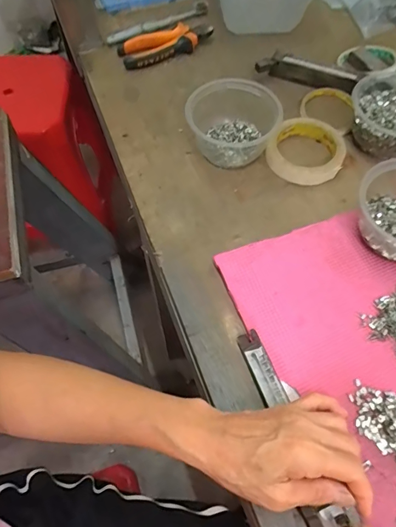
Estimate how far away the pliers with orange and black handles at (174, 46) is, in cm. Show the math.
Edges: (125, 68), (213, 31)
True span ≈ 14.5 cm
Span in the image = √((213 - 125)² + (68 - 31)²) = 95 px
Focal length ≈ 410 px
Distance from the camera = focal length × true span / span in the image = 410 × 14.5 / 95 = 62.6 cm
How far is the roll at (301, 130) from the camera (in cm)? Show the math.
Edges: (265, 153), (346, 152)
True span ≈ 10.5 cm
Span in the image = √((346 - 265)² + (153 - 152)²) = 81 px
Distance from the camera = focal length × true span / span in the image = 410 × 10.5 / 81 = 53.1 cm
